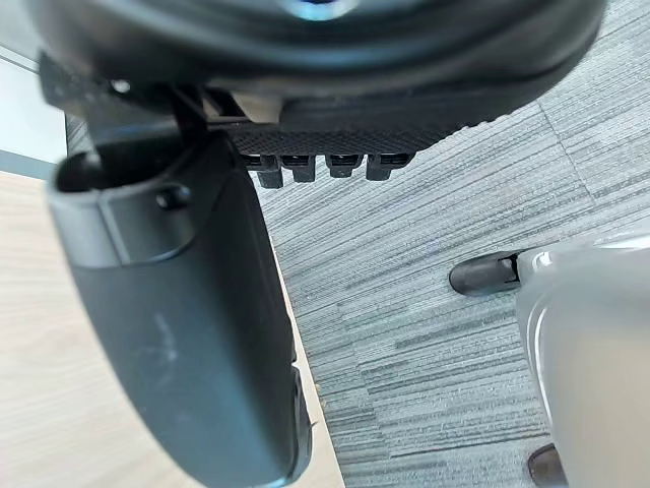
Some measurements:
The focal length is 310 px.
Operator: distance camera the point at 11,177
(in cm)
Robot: 33.0 centimeters
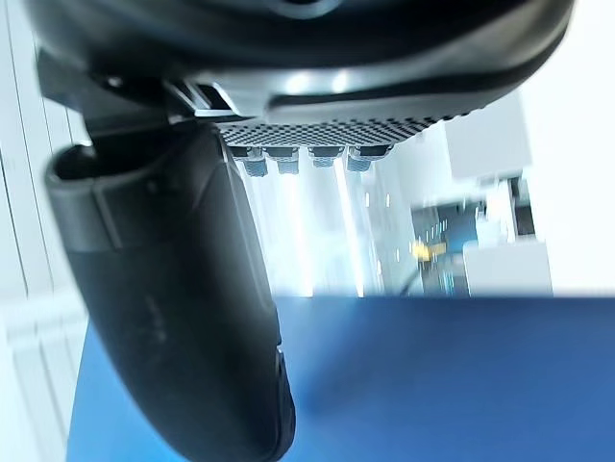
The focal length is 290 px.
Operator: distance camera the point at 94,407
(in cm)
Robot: 19.4 centimeters
